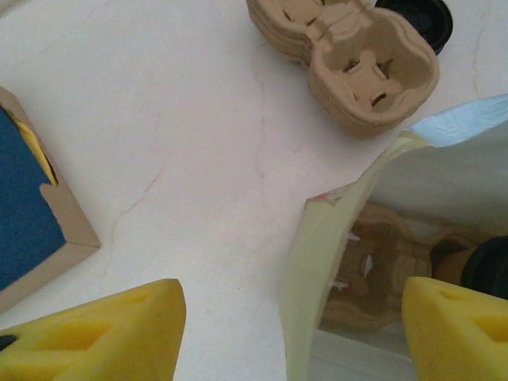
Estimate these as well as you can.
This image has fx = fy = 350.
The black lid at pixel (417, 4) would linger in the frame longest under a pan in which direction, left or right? right
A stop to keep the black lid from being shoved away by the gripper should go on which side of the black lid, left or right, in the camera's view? right
